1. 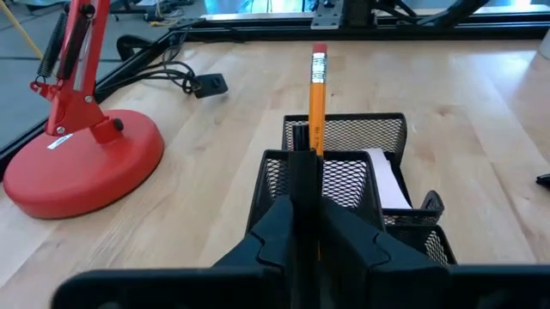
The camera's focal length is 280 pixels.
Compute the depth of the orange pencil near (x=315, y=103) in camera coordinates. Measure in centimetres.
11.4 cm.
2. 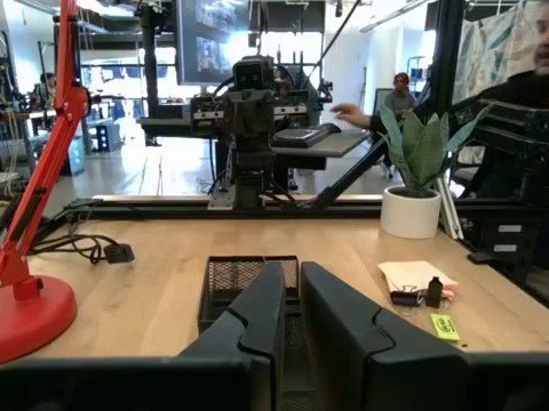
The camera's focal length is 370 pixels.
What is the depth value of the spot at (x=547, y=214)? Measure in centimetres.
75.7 cm.
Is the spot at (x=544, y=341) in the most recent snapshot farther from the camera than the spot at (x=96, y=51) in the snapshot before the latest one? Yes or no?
Yes.
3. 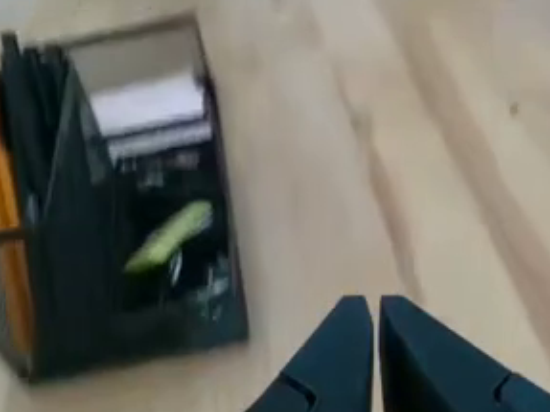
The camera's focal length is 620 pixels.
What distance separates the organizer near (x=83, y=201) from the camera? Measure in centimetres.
27.3 cm.
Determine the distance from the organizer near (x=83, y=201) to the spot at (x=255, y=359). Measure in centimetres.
10.2 cm.
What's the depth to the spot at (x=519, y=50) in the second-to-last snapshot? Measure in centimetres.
291.0 cm.
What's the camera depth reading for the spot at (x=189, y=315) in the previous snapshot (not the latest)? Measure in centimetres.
41.9 cm.
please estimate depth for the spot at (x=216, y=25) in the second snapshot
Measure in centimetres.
139.2 cm.
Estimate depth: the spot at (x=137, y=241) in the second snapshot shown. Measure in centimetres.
62.0 cm.
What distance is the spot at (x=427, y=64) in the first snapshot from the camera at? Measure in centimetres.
40.2 cm.
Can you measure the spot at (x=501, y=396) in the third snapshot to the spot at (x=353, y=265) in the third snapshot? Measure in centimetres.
23.7 cm.
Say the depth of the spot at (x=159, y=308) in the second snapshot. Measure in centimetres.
43.0 cm.
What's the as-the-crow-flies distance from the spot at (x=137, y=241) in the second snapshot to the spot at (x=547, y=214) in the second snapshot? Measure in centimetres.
78.5 cm.
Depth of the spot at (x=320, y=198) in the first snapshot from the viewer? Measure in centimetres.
9.8 cm.
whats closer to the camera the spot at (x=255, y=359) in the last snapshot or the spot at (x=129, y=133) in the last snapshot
The spot at (x=255, y=359) in the last snapshot.
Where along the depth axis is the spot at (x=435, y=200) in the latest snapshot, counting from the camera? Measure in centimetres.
32.3 cm.
